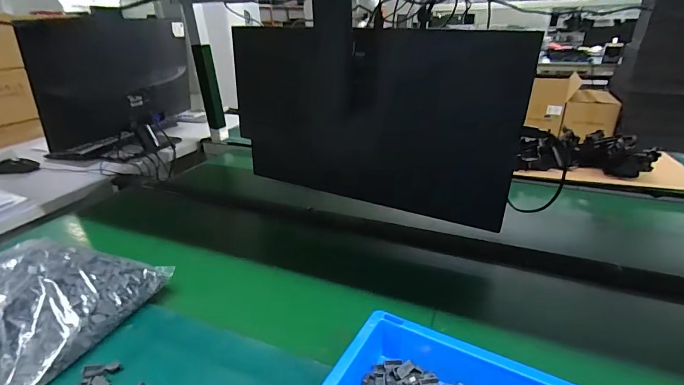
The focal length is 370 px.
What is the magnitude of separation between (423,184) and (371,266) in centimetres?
33.2

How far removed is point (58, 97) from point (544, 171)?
1.228 metres

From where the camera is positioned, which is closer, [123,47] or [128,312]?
[128,312]

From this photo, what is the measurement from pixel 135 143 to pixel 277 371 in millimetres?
964

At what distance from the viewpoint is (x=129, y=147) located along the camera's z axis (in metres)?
1.107

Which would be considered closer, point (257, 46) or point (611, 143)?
point (257, 46)

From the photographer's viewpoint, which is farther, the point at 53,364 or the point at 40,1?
the point at 40,1

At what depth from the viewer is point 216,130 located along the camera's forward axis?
1190 millimetres

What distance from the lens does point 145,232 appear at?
837 millimetres

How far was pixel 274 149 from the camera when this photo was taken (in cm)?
79.3

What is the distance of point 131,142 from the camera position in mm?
1108

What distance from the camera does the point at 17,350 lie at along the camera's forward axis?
416 millimetres

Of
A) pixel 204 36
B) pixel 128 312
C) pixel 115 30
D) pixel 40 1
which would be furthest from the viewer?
pixel 204 36

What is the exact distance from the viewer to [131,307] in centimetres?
49.5

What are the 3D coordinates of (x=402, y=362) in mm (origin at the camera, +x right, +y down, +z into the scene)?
(68, 190, 408)

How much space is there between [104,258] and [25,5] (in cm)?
67.4

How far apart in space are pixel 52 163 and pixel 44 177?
0.117 m

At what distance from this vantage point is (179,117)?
1.391m

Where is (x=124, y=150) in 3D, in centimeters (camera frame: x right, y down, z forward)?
(-65.4, -12.7, 110.0)

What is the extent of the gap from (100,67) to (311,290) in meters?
0.844

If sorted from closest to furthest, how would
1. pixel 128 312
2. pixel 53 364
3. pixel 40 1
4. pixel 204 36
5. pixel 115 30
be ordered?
1. pixel 53 364
2. pixel 128 312
3. pixel 40 1
4. pixel 115 30
5. pixel 204 36

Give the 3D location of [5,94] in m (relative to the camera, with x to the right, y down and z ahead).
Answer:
(-1.675, -0.487, 1.817)

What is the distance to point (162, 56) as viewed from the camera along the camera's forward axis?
3.806 feet
